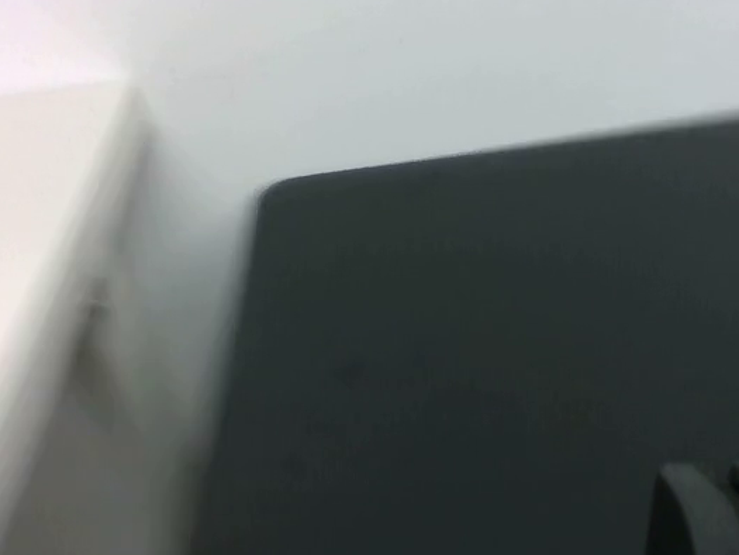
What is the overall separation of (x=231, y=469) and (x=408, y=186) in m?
0.266

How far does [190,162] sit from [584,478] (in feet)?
1.276

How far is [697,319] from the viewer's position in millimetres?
465

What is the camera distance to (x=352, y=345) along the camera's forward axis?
479 mm

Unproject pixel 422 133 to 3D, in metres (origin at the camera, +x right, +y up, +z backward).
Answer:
(0.040, 0.108, -0.643)

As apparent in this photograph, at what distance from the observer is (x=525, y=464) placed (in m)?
0.399

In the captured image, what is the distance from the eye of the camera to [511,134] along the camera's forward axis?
64.9cm

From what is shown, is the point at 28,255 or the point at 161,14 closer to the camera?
the point at 28,255

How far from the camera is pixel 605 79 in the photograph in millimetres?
632

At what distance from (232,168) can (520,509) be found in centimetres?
37.0

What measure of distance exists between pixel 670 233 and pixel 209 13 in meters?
0.333

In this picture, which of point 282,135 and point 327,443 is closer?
point 327,443

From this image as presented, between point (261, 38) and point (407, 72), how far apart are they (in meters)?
0.104

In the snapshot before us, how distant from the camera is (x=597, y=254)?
521 mm

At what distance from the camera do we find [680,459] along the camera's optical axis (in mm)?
390

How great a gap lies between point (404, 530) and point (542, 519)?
0.200 feet

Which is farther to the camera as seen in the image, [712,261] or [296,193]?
[296,193]

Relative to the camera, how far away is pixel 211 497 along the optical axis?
0.404 meters

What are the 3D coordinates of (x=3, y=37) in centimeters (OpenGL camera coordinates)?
(-24.3, 16.0, -58.9)

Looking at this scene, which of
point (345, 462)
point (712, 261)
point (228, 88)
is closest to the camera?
point (345, 462)

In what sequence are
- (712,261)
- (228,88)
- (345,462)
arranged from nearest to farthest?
1. (345,462)
2. (712,261)
3. (228,88)

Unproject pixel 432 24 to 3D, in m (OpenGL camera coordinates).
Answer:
(0.044, 0.174, -0.599)

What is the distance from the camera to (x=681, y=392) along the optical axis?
0.424m
